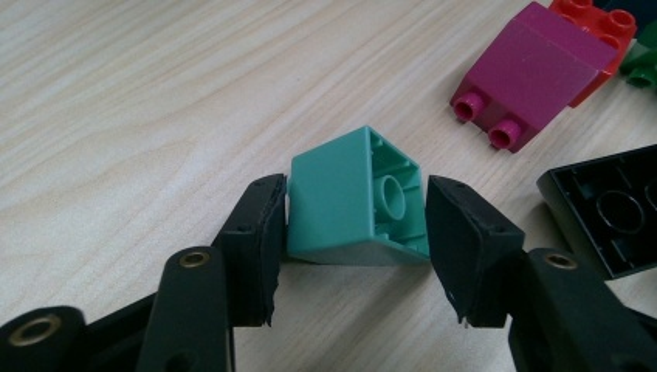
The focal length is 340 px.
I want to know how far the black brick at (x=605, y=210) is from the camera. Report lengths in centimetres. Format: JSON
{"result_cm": 9.5}
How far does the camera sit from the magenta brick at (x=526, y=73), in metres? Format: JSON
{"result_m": 0.110}
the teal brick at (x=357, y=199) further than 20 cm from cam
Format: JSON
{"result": false}
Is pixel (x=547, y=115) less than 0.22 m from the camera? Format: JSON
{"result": true}
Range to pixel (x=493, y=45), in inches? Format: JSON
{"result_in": 4.5}
